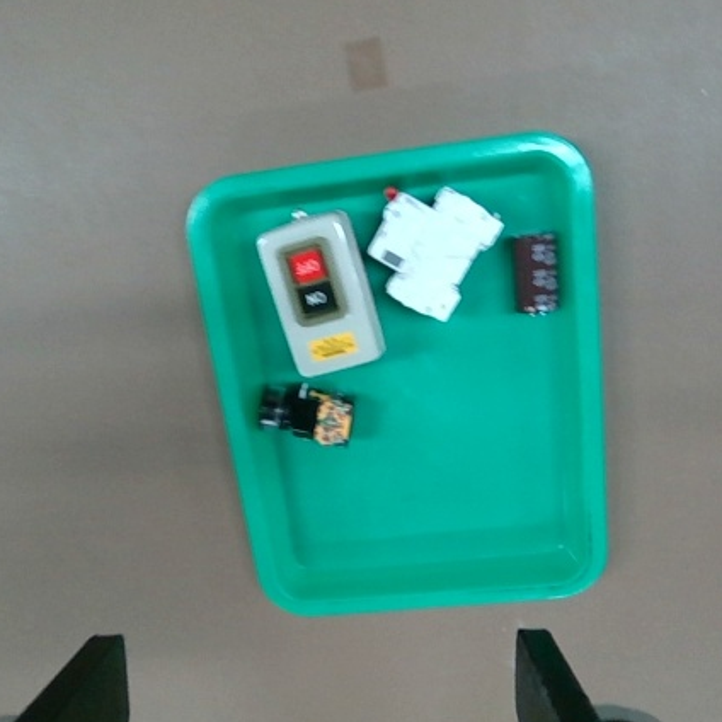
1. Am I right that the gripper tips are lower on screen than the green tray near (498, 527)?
yes
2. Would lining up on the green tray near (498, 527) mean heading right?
yes
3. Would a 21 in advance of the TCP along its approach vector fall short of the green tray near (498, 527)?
no
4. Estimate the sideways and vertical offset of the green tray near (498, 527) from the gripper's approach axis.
4.4 in right, then 2.8 in down
